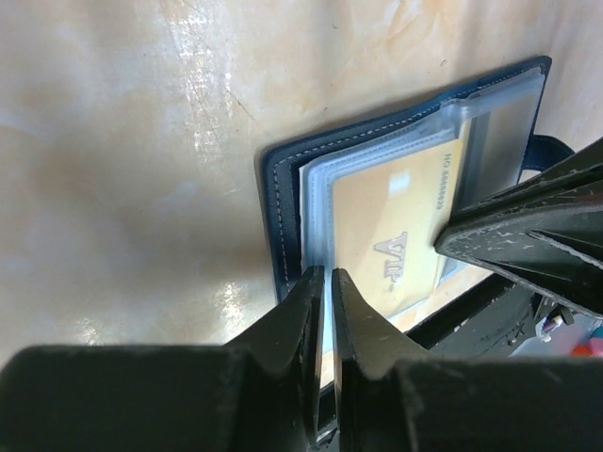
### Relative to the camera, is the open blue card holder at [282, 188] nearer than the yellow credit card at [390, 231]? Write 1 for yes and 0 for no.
1

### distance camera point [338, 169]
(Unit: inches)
5.1

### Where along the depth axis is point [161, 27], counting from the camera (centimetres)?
8.9

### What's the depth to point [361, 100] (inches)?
5.2

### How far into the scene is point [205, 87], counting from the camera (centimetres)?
10.0

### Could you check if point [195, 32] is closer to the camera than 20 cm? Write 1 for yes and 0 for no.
1

